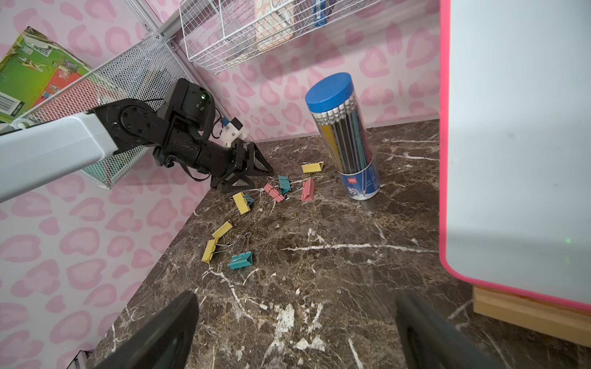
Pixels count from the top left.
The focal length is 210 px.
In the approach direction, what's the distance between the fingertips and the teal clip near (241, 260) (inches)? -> The forward distance from the fingertips along the tool axis to the teal clip near (241, 260) is 10 inches.
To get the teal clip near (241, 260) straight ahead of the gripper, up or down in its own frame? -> To aim directly at the teal clip near (241, 260), the end effector must shift, in its own frame, down.
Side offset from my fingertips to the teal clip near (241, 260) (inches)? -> The lateral offset of the teal clip near (241, 260) from the gripper fingertips is 4 inches to the left.
